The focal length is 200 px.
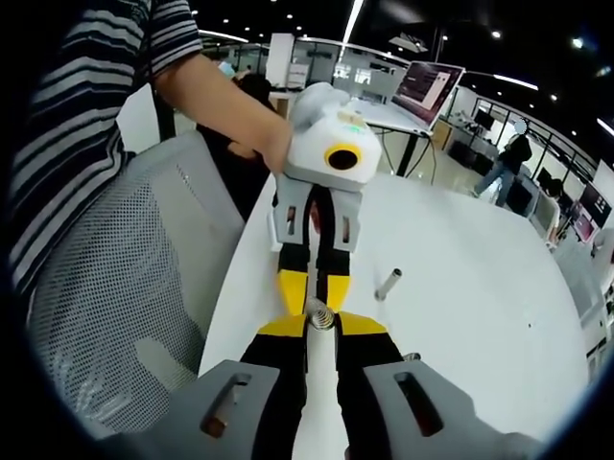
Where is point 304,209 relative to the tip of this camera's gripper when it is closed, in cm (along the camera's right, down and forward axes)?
(-1.3, -7.7, 4.7)

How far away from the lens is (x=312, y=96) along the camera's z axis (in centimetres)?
13.8

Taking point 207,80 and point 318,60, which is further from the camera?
point 318,60

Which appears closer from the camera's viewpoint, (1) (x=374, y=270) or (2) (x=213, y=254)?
(2) (x=213, y=254)

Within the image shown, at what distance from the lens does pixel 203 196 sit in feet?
0.800

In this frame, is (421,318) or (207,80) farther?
(421,318)

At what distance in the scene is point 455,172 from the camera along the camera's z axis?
3082 mm

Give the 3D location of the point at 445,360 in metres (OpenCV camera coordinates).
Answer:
(0.173, 0.177, 0.184)

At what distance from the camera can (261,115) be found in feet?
0.718

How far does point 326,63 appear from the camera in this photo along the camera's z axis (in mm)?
3691

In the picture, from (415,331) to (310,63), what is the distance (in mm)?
5357

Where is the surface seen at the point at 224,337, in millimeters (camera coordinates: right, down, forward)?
(-102, 123, 186)

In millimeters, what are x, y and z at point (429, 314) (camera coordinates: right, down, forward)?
(163, 125, 239)

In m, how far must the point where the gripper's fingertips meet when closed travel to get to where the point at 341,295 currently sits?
0.038

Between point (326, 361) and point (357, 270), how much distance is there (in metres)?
0.139

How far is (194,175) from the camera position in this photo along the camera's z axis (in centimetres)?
22.5

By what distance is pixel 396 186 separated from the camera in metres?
0.510

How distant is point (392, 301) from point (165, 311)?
11.33 inches

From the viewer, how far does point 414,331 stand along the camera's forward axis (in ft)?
0.720

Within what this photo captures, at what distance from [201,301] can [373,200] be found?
1.243ft

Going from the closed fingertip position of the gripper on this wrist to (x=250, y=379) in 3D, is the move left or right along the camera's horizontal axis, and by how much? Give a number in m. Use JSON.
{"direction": "left", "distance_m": 0.024}

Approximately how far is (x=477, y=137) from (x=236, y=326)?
523.5 centimetres

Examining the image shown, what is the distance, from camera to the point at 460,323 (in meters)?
0.227

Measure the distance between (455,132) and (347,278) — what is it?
4.997m

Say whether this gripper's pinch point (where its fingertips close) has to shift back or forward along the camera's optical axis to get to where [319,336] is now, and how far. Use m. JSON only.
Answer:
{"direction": "forward", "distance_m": 0.081}

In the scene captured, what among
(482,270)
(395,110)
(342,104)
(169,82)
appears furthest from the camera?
(395,110)

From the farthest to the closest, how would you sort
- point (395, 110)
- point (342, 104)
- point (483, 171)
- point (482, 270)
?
point (483, 171)
point (395, 110)
point (482, 270)
point (342, 104)
